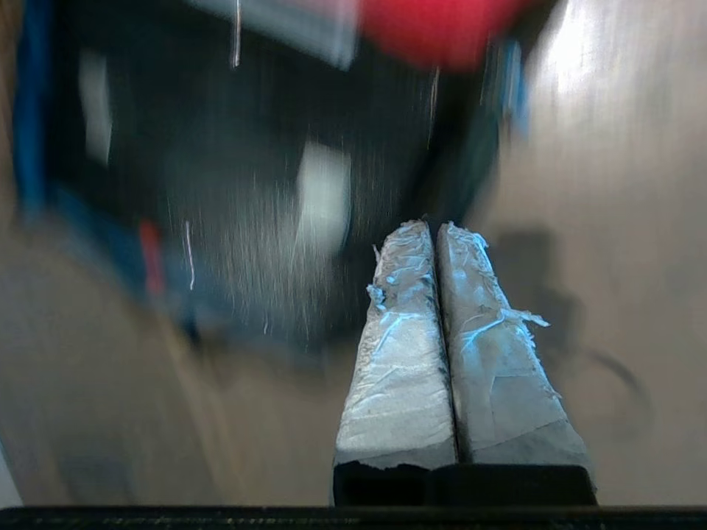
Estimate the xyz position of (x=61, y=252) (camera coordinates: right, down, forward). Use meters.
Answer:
(-0.342, -0.015, 0.587)

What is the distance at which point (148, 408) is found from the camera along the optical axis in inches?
23.33

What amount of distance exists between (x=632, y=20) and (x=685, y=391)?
294 mm

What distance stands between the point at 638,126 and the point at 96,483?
0.757 metres

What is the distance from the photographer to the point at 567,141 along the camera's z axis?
14.20 inches

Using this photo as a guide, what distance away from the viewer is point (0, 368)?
67.2 centimetres

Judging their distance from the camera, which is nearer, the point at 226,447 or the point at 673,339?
the point at 673,339

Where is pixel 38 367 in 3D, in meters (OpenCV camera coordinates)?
(-0.404, 0.133, 0.644)

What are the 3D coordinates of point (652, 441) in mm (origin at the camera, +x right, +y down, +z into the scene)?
(258, 152, 386)

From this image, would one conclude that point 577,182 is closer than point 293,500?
Yes

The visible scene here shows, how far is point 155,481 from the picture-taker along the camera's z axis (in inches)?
24.42

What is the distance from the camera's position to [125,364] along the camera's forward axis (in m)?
0.588

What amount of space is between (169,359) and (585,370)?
0.442 metres

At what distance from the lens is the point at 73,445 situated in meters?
0.659

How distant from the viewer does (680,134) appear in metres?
0.331

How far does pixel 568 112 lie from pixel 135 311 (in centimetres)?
49.3

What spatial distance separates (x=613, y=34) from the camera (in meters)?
0.333

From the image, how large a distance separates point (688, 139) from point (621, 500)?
1.040 feet

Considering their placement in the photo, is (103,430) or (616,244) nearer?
(616,244)

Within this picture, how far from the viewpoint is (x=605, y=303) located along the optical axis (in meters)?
0.377

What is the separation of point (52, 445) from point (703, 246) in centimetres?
79.5
